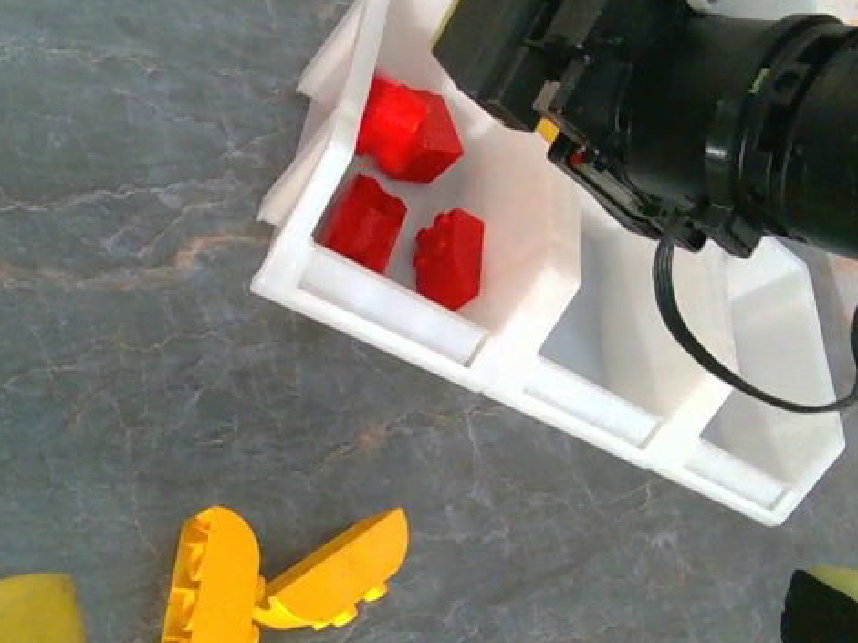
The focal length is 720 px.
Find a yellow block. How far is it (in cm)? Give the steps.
Pixel: (347, 572)
Endpoints: (270, 627), (407, 536)
Apparent size = √((407 − 270)² + (627 − 536)²) = 164 px
Actual size ≈ 6.0 cm
Depth = focal length × actual size / apparent size = 720 × 6.0 / 164 = 26.3 cm
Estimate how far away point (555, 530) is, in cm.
37.3
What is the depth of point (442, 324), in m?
0.320
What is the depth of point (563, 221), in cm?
34.0
